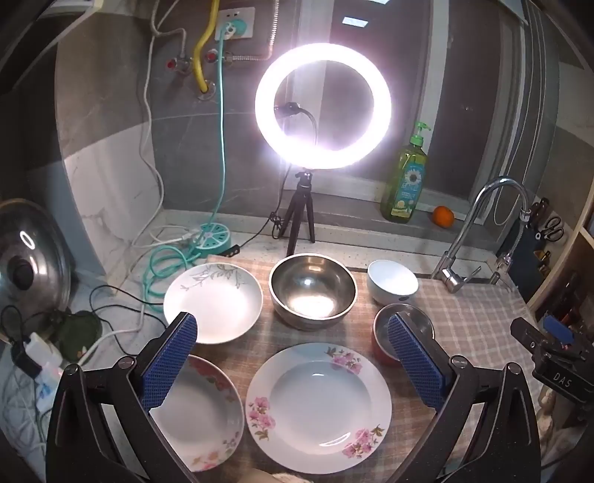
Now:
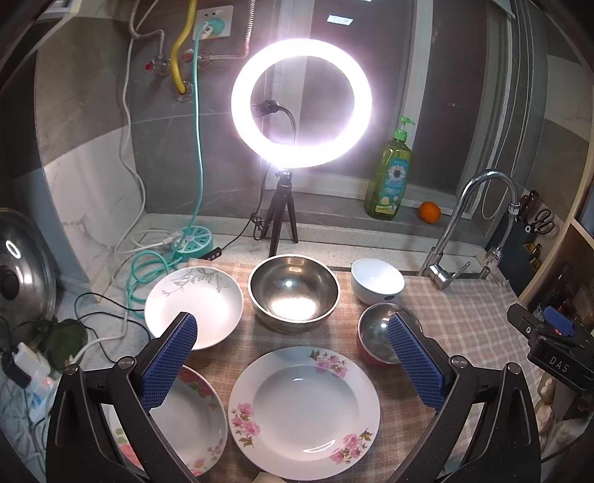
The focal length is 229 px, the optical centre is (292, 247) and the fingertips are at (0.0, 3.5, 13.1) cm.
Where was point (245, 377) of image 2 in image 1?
[263, 372]
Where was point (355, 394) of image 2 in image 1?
[369, 391]
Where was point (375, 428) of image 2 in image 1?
[386, 424]
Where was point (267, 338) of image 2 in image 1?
[285, 334]
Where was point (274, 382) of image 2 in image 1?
[291, 377]
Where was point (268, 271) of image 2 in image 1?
[288, 269]
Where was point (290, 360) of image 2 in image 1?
[307, 356]
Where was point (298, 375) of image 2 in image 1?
[315, 370]
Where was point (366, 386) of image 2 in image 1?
[379, 384]
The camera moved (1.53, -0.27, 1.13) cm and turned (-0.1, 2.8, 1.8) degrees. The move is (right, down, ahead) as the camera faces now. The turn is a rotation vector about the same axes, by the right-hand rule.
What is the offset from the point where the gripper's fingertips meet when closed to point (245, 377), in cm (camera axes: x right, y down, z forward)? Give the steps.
Match in image 1: (263, 372)
Lens distortion: too large to triangulate
Depth ~ 27.1 cm
Right of the camera ~ -6.4 cm
Down from the camera ~ 17.8 cm
From the fingertips = (right, down, depth) - fingertips = (-6.4, 17.8, 27.1) - (0.0, 3.5, 13.1) = (-6.4, 14.3, 14.0) cm
Would the fingertips close on that exact spot? no
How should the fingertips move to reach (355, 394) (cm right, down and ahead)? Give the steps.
Match in image 1: (369, 391)
Lens distortion: too large to triangulate
Depth ~ 26.6 cm
Right of the camera ~ 8.9 cm
Down from the camera ~ 20.9 cm
From the fingertips = (right, down, depth) - fingertips = (8.9, 20.9, 26.6) - (0.0, 3.5, 13.1) = (8.9, 17.4, 13.5) cm
Would the fingertips close on that exact spot? no
